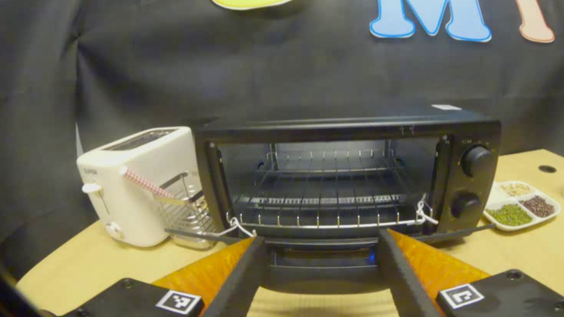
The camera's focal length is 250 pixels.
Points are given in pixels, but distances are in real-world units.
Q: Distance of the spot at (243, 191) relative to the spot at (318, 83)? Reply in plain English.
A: My estimate is 33.4 cm.
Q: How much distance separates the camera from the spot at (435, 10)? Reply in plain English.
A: About 41.7 cm from the camera.
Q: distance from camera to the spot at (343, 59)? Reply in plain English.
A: 50.9 cm or so.
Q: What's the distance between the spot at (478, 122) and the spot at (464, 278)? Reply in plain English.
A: Roughly 19.8 cm in a straight line.
